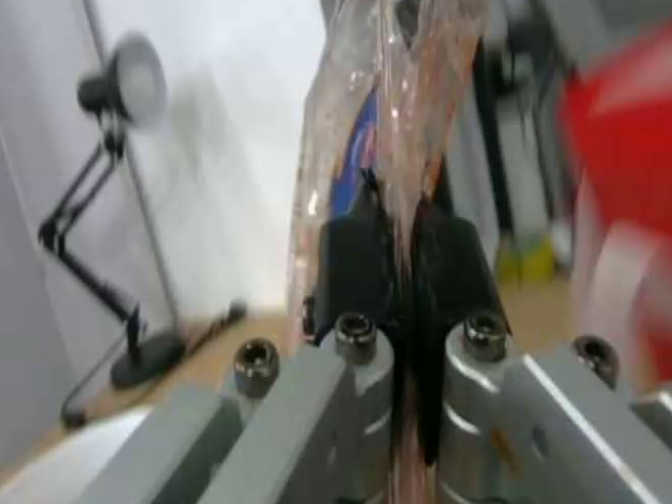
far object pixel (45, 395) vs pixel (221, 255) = pixel (45, 395)
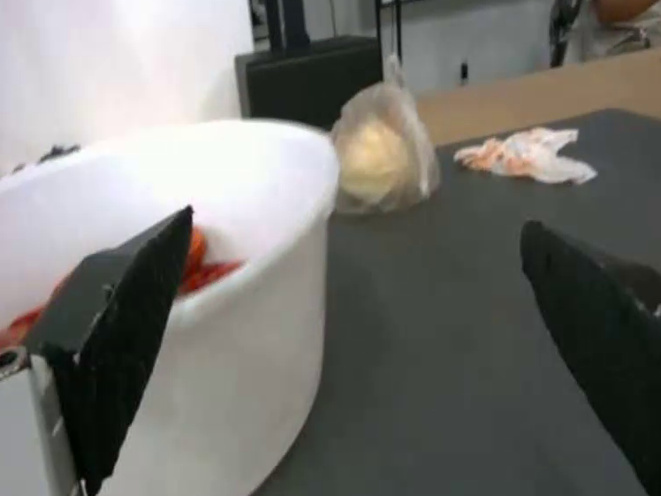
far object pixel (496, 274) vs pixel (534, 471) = pixel (496, 274)
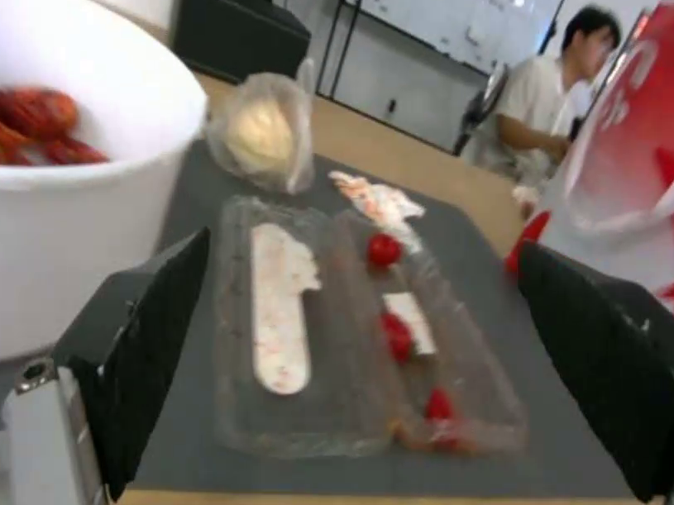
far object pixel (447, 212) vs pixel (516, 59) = pixel (516, 59)
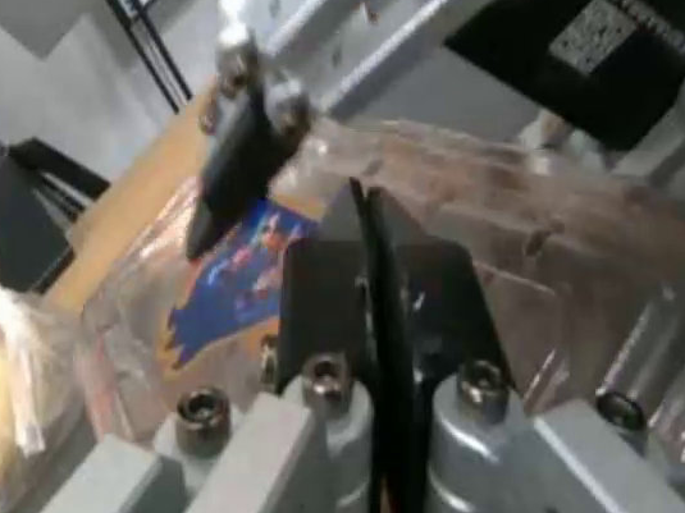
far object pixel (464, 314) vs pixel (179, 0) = pixel (179, 0)
